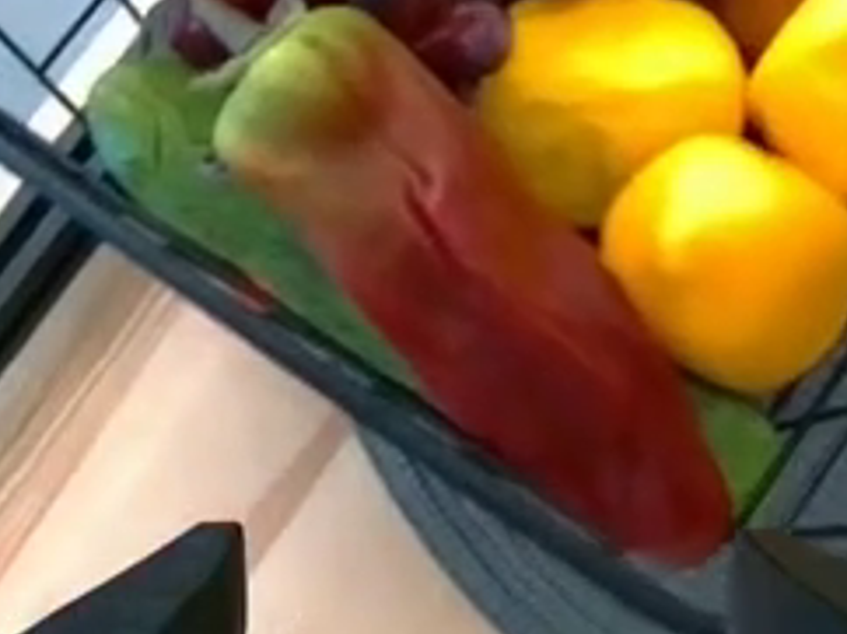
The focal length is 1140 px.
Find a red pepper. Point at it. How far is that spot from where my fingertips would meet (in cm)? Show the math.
Where the fingertips would meet: at (511, 583), depth ≈ 11.0 cm
Red pepper: at (481, 285), depth ≈ 19.6 cm
Ahead = object depth - fingertip depth = 19.6 - 11.0 = 8.6 cm
Right of the fingertips ≈ 0.3 cm
Down from the fingertips ≈ -3.6 cm
Total distance = √(ahead² + right² + down²) = √(8.6² + 0.3² + (-3.6)²) = 9.3 cm
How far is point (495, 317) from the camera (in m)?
0.197
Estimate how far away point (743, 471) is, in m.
0.225
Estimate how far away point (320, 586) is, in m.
0.296
